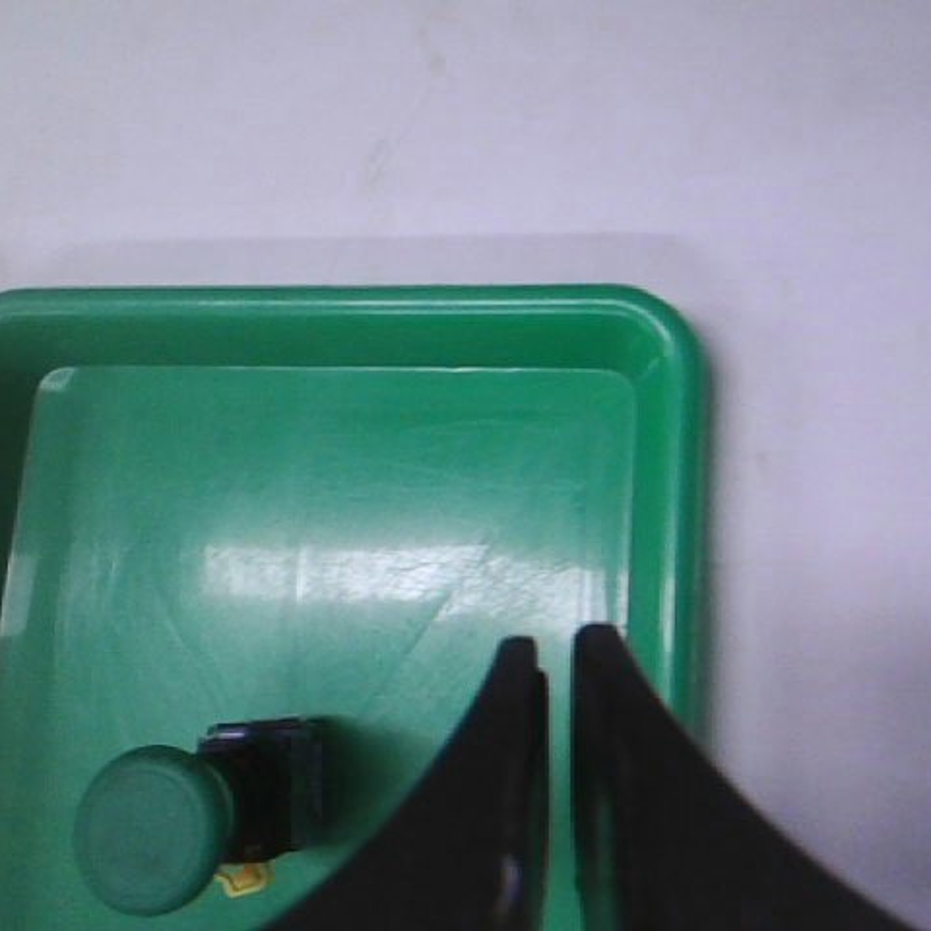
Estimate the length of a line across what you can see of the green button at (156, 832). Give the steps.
Real span ≈ 3.7 cm
Edges: (83, 796), (217, 863)
Span in pixels = √((217 − 83)² + (863 − 796)²) = 150 px
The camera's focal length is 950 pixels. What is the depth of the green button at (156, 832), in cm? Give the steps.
Depth = focal length × real span ÷ span in pixels = 950 × 3.7 ÷ 150 = 23.4 cm
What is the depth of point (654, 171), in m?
0.320
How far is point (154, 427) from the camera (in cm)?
33.1
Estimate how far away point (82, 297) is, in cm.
31.6
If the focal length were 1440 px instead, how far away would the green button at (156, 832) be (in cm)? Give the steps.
Depth = focal length × real span ÷ span in pixels = 1440 × 3.7 ÷ 150 = 35.5 cm
